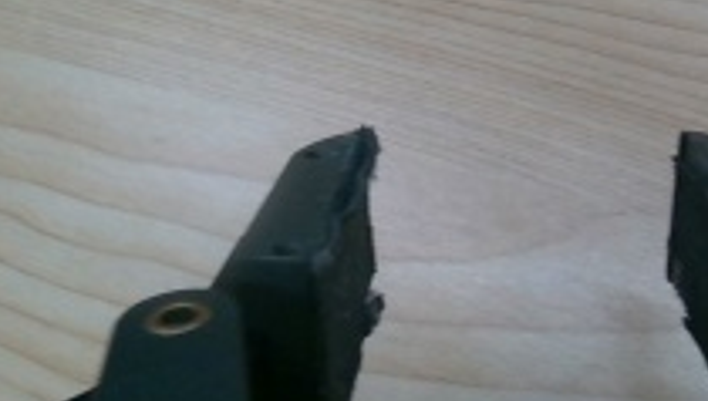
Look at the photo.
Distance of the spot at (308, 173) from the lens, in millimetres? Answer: Approx. 91 millimetres.
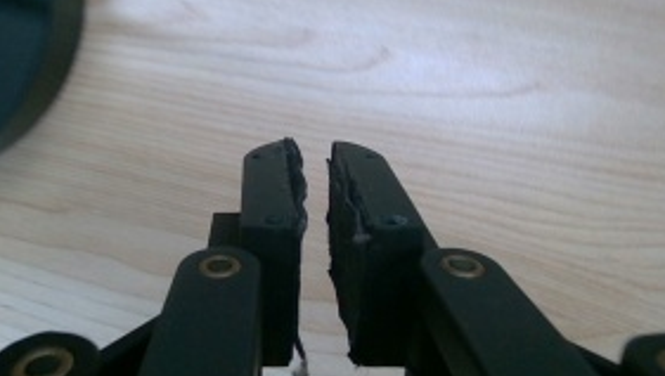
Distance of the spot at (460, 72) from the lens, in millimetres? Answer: Approx. 218 millimetres.
